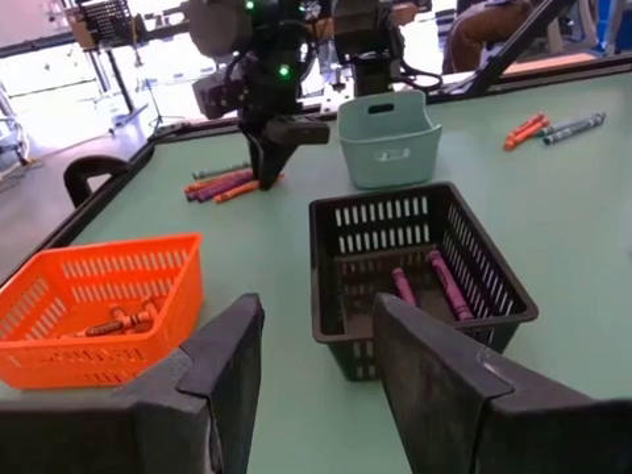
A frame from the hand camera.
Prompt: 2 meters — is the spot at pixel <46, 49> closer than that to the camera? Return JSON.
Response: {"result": false}

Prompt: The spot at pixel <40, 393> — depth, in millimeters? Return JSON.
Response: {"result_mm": 285}

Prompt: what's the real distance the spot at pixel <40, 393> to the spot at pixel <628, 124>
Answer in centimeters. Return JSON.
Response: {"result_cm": 61.5}

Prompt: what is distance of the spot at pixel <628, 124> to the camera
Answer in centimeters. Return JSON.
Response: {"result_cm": 48.9}

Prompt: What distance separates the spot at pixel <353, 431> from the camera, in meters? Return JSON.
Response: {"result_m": 0.232}

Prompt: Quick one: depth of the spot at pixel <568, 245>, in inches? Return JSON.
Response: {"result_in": 13.4}

